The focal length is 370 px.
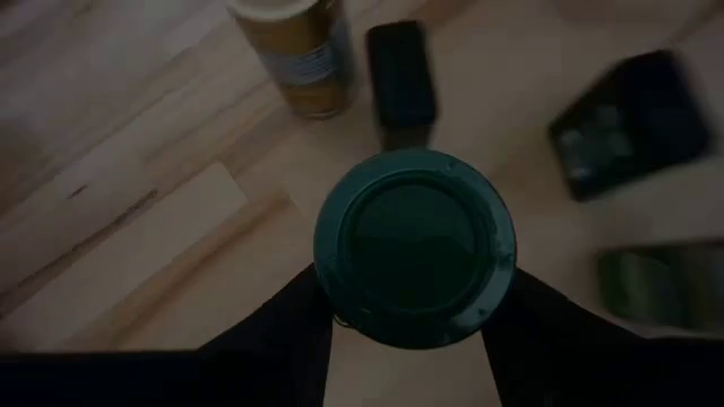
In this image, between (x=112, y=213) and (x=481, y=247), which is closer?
(x=481, y=247)

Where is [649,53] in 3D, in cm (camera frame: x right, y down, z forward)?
(14.2, -7.6, 18.1)

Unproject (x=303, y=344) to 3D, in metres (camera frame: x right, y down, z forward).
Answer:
(-0.011, 0.024, 0.064)

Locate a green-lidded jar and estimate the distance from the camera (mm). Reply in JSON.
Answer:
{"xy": [413, 249], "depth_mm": 80}

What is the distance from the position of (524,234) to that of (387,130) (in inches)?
4.97

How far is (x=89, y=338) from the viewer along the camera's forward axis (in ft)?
0.855

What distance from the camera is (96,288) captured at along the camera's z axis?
267mm

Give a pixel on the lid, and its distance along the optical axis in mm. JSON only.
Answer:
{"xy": [338, 305], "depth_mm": 80}

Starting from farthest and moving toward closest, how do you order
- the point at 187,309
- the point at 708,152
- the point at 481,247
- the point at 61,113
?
1. the point at 61,113
2. the point at 187,309
3. the point at 708,152
4. the point at 481,247

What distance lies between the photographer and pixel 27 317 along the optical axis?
267 millimetres

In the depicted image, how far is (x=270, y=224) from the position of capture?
0.868ft

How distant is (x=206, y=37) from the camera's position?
0.298m

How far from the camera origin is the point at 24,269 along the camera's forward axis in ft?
0.901

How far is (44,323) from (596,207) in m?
0.402

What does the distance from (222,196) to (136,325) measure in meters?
0.110

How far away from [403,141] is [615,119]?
11.0 centimetres

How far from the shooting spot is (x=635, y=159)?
0.601ft

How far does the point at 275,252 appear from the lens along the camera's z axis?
0.260 metres

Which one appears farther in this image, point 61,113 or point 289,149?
point 61,113
